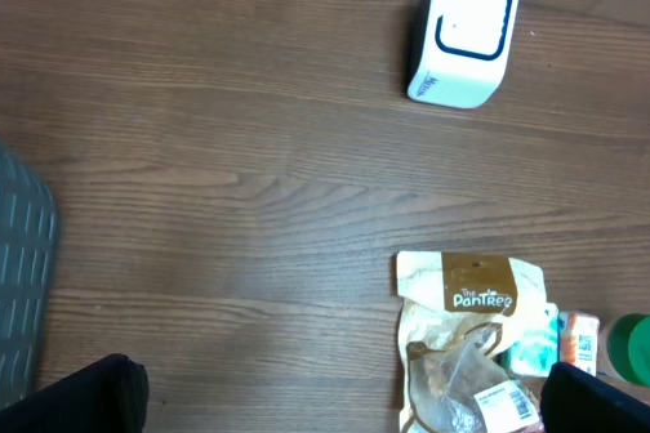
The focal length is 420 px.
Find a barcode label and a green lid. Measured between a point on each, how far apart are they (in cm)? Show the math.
Barcode label: at (506, 405), depth ~ 36.9 cm
Green lid: at (645, 342), depth ~ 37.8 cm
Gap across the image ~ 14.2 cm
Depth gap = 37.8 - 36.9 = 0.9 cm
Distance = sqrt(gap across the image**2 + depth gap**2) = sqrt(14.2**2 + 0.9**2) = 14.2 cm
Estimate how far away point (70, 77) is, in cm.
40.5
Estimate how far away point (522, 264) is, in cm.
42.3
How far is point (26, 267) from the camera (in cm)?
31.3
